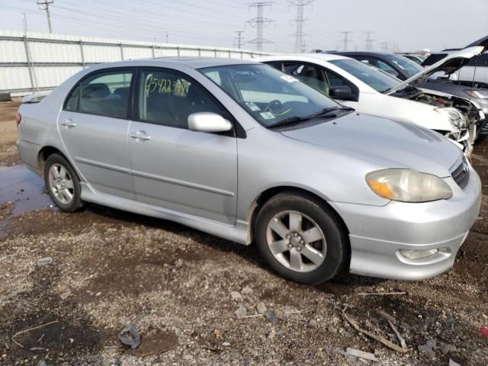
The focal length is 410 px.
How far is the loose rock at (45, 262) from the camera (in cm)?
357.0
